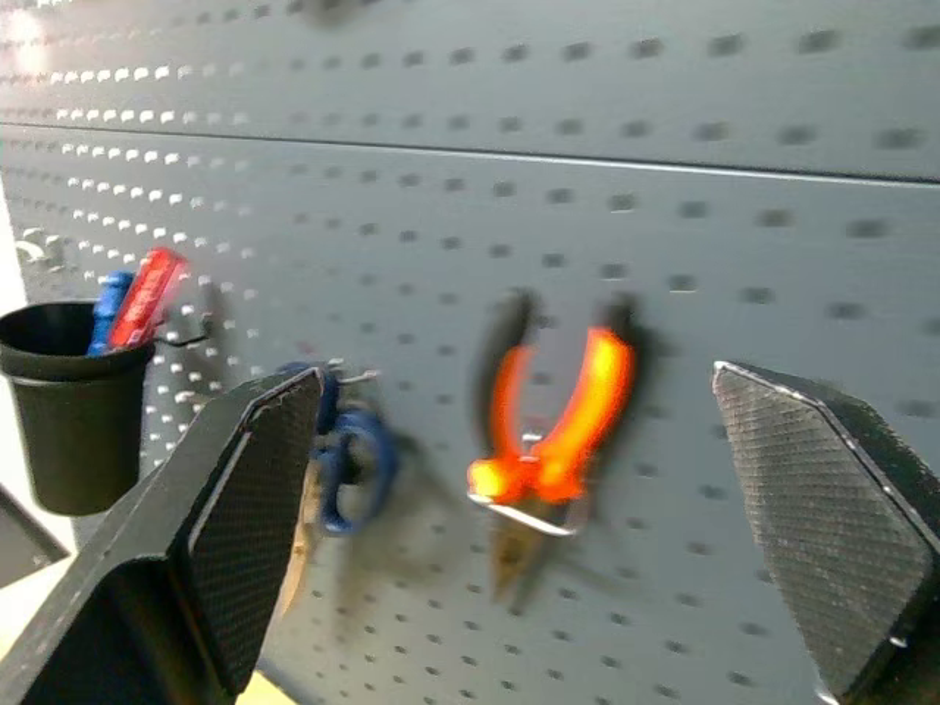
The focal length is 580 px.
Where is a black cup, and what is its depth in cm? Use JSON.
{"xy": [80, 403], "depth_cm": 33.6}
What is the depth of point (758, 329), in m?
0.20
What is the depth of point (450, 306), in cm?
26.4
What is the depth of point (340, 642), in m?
0.39
